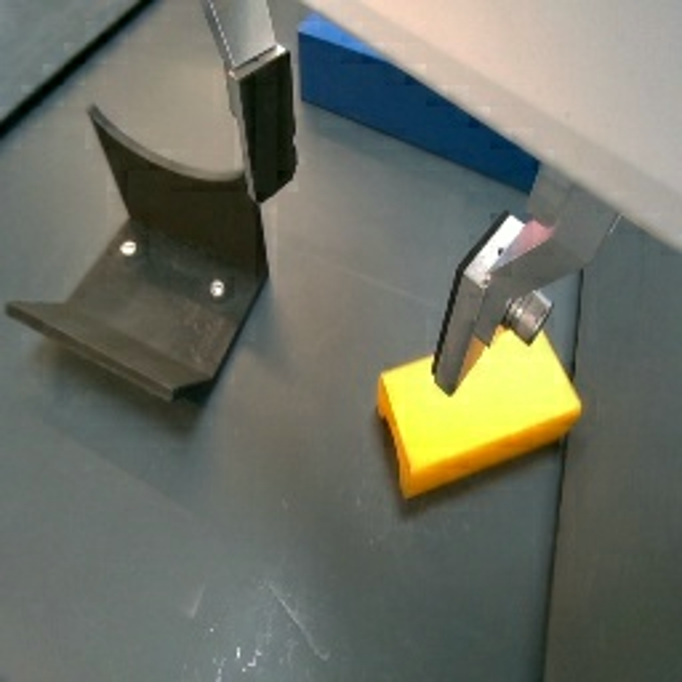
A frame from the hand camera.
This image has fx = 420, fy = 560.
Operator: Can you tell if the spot at pixel <459, 504> is closer to the camera than the spot at pixel <174, 347>?
Robot: yes
Operator: Let me know whether the spot at pixel <331, 30> is farther from the camera than 80 centimetres.
Robot: no
Operator: State how much farther from the camera the spot at pixel <91, 400> is than the spot at pixel <326, 651>. Round it. Spell it out.
Robot: six centimetres
Operator: Find which of the spot at pixel <209, 318> and the spot at pixel <392, 102> lies farther from the camera.
Robot: the spot at pixel <392, 102>
